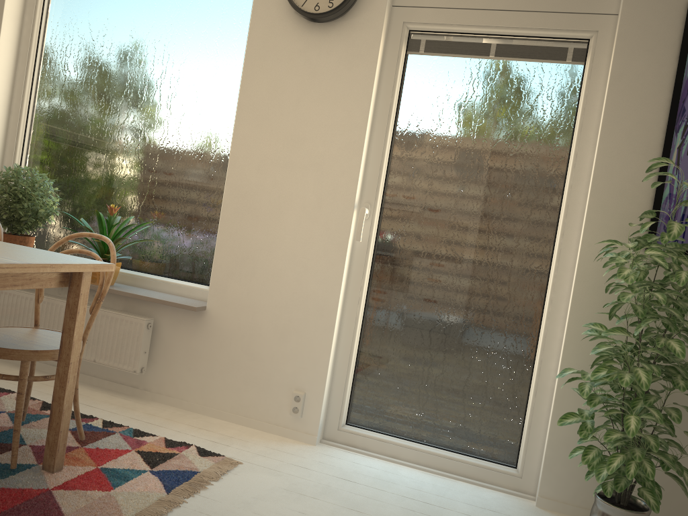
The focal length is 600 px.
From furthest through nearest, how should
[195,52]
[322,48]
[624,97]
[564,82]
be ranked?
1. [195,52]
2. [322,48]
3. [564,82]
4. [624,97]

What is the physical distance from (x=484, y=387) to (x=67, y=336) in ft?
5.63

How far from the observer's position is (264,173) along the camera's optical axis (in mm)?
2865

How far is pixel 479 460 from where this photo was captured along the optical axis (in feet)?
8.68

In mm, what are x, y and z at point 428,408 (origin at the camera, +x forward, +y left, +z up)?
(2729, -386, -708)

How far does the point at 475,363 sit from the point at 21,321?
2.35 metres

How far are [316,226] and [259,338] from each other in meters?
0.61

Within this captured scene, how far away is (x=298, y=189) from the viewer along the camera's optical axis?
2.81 meters

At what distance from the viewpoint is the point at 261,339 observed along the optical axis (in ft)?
9.36

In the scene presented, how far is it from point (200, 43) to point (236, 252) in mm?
1181

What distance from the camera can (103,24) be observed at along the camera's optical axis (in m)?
3.37

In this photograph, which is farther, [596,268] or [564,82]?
[564,82]

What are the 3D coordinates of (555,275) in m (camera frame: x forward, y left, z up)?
(2.55, -0.90, -0.09)

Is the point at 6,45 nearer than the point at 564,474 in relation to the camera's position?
No

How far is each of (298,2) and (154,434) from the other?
2.05 m

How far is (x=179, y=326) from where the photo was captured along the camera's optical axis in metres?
2.99

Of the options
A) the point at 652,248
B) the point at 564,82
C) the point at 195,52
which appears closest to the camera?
the point at 652,248

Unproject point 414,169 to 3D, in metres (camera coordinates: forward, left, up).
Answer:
(2.77, -0.33, 0.39)

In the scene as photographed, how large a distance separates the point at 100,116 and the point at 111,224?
0.70 m

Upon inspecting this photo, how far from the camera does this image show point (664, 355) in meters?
1.89

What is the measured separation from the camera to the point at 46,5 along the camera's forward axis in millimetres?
3493

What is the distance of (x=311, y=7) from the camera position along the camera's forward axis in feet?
8.99

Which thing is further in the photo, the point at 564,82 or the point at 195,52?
the point at 195,52
